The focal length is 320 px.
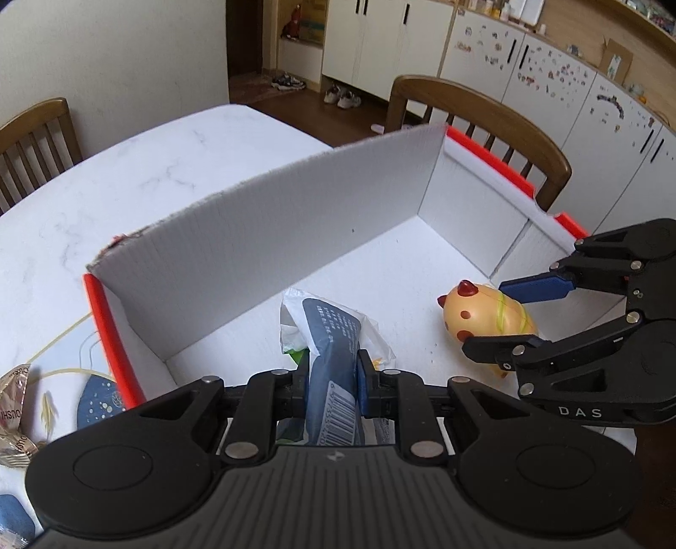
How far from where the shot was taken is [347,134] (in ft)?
6.270

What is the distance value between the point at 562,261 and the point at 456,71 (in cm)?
179.0

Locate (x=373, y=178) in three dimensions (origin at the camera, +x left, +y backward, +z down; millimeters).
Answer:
(-29, -225, -76)

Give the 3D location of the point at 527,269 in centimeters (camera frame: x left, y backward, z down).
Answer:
(-16.5, -23.4, -1.0)

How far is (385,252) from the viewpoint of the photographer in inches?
11.10

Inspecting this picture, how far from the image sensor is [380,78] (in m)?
1.804

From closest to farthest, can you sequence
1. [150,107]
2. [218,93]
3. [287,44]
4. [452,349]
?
[452,349], [150,107], [218,93], [287,44]

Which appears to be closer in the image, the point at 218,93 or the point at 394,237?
the point at 394,237

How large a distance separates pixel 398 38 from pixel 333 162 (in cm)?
198.3

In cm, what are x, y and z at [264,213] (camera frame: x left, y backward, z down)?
(4.1, -18.0, -4.0)

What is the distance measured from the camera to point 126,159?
344mm

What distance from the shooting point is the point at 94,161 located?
341 mm

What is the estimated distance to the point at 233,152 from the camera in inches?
14.28

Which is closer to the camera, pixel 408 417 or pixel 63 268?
pixel 408 417

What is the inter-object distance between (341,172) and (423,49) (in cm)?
187.4

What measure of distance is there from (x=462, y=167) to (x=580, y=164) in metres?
1.558

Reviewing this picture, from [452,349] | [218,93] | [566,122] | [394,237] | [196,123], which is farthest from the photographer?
[566,122]

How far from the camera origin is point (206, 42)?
808mm

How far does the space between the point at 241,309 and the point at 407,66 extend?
6.554 ft

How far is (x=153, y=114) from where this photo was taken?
868mm

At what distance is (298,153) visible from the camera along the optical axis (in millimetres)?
372

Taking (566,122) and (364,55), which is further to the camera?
(364,55)

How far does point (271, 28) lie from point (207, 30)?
1.930m
